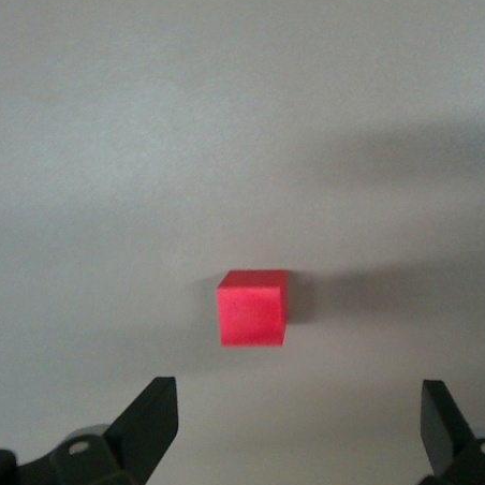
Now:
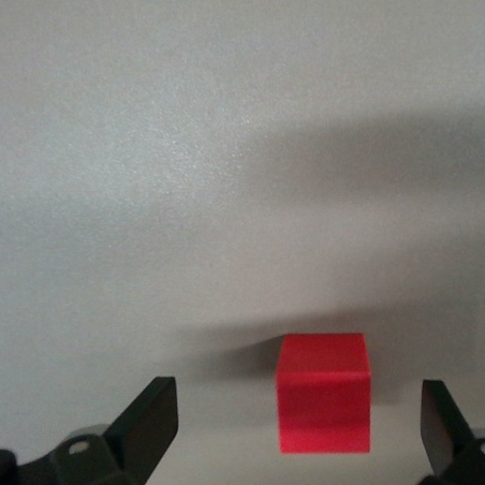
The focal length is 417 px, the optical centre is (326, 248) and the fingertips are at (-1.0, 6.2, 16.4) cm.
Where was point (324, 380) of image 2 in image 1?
[250, 293]
